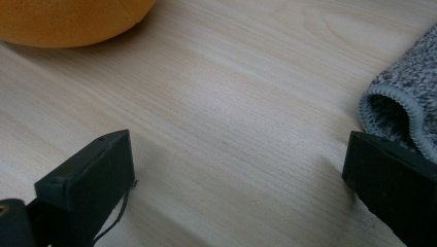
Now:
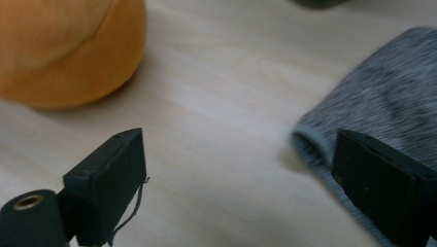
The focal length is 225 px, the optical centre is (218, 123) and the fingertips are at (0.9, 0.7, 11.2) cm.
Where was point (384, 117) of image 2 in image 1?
out of view
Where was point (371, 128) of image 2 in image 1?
out of view
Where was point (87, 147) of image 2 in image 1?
[83, 103]
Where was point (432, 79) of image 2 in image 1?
out of view
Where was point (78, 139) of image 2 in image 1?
[73, 93]
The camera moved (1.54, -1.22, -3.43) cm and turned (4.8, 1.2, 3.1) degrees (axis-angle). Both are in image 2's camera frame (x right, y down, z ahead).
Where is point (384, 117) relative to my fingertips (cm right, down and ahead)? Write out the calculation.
Match in image 1: out of view, so can't triangulate
Depth by eye ≈ 13.8 cm
Right of the camera ≈ 10.4 cm
Down from the camera ≈ -0.3 cm
Offset = (right, down, depth) - fingertips = (10.4, -0.3, 13.8) - (0.9, 0.7, 11.2) = (9.5, -1.0, 2.6) cm
Would closing now pinch that exact spot? no
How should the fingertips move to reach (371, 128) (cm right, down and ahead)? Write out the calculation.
Match in image 1: out of view, so can't triangulate
Depth by eye ≈ 13.5 cm
Right of the camera = (x - centre x) × depth / focal length = (371 - 218) × 13.5 / 225 = 9.2 cm
Down from the camera = (y - centre y) × depth / focal length = (128 - 123) × 13.5 / 225 = 0.3 cm
Offset = (right, down, depth) - fingertips = (9.2, 0.3, 13.5) - (0.9, 0.7, 11.2) = (8.3, -0.4, 2.3) cm
Would closing now pinch that exact spot? no
